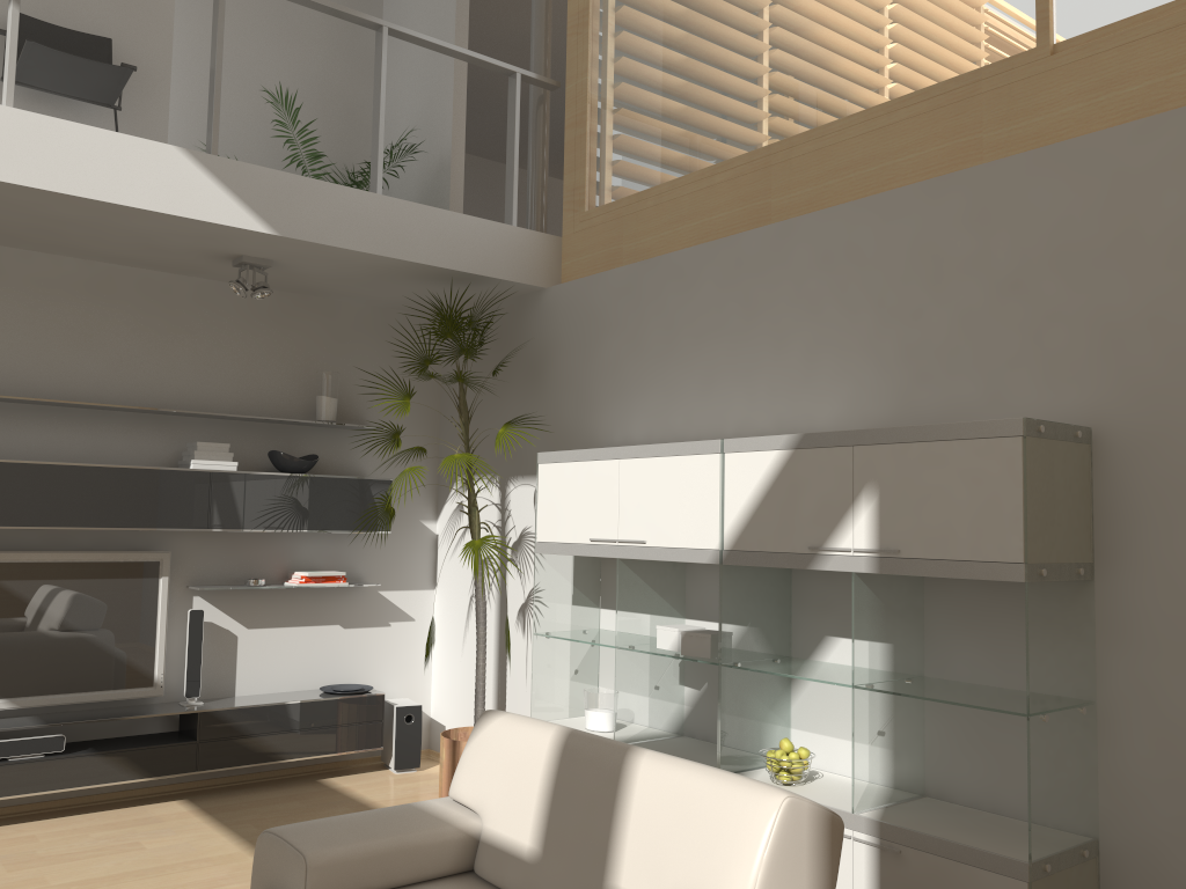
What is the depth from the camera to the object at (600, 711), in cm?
462.9
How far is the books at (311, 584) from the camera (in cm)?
570.4
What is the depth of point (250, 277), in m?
5.030
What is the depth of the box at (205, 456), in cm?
535.7
